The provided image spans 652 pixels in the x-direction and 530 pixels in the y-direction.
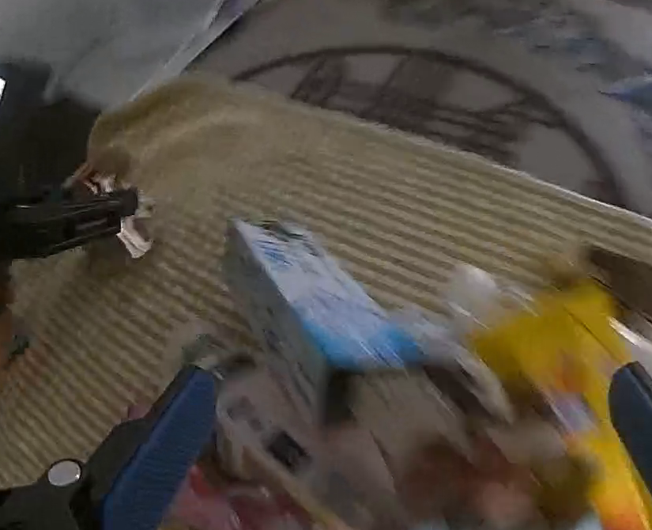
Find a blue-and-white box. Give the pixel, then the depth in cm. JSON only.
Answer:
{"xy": [314, 304], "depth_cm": 21.2}

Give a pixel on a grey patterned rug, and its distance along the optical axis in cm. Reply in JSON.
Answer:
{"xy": [575, 67], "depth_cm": 37.0}

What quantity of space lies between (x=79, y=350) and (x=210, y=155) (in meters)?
0.188

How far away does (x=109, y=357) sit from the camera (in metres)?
0.319

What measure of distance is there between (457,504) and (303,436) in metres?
0.075

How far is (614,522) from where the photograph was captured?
15.2 cm

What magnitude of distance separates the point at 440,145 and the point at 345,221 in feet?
0.313

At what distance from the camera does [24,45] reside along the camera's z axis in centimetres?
46.4

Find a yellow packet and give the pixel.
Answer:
[591, 368]

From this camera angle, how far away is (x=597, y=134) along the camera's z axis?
329 mm

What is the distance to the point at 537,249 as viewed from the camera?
29.3 cm

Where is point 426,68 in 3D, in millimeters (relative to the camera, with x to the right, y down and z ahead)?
(85, -174, 400)

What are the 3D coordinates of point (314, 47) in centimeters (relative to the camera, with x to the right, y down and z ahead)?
(-1.6, -21.0, 44.4)

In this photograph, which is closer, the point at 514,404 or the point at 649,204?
the point at 514,404

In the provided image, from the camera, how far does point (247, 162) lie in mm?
380

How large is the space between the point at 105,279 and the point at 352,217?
19.7cm

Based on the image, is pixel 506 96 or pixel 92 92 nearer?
pixel 506 96

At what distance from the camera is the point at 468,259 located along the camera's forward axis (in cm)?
30.0

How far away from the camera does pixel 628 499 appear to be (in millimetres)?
154

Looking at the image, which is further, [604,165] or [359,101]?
[359,101]
